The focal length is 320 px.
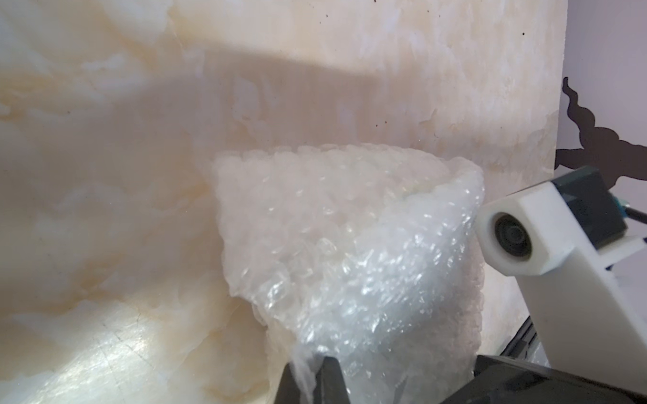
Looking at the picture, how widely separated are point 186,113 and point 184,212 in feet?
0.116

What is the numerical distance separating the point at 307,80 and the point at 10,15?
0.357ft

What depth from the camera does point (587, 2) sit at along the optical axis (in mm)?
529

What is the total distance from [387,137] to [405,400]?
14.2 centimetres

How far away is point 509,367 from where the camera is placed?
0.140 meters

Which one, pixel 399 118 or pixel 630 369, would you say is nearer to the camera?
pixel 630 369

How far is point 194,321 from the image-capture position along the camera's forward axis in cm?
12.8

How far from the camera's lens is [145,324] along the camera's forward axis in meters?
0.114

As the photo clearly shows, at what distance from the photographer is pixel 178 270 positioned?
121mm

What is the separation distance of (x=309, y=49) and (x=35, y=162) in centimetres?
12.0

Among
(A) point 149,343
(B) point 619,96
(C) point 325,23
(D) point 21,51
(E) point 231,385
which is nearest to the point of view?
(D) point 21,51

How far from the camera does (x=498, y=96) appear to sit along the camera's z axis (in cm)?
34.7

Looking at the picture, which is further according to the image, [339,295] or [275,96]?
[275,96]

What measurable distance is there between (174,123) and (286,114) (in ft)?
0.174

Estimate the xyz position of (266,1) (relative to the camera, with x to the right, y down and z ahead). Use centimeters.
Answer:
(-2.5, -8.1, 13.8)

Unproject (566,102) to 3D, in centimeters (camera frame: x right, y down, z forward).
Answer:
(41.5, -15.9, 57.7)

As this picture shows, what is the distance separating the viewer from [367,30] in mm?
188

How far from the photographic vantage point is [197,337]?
129mm

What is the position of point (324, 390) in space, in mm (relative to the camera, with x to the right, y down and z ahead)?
(0, 43, 78)

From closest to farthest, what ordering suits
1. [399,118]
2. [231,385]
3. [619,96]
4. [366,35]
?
[231,385], [366,35], [399,118], [619,96]

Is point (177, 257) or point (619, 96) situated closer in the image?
point (177, 257)

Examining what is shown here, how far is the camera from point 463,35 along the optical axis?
0.275m

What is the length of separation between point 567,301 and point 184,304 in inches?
6.12
